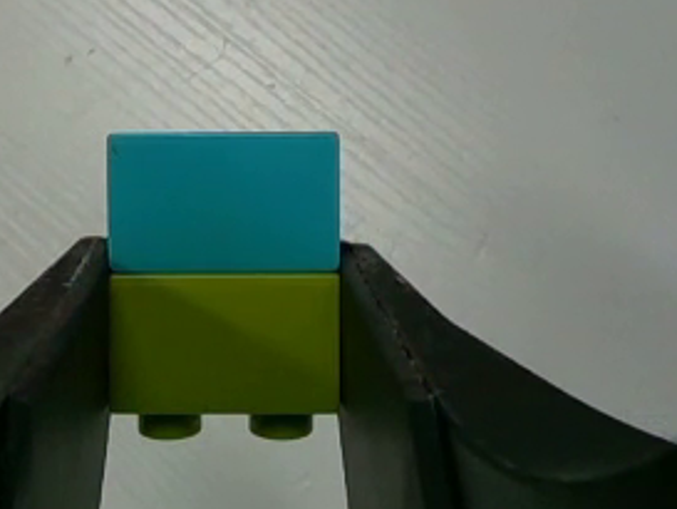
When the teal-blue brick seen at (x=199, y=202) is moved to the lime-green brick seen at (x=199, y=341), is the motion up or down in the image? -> down
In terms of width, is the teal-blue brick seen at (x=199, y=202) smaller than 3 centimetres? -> yep
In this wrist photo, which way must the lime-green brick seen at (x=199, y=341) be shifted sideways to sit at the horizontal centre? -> right
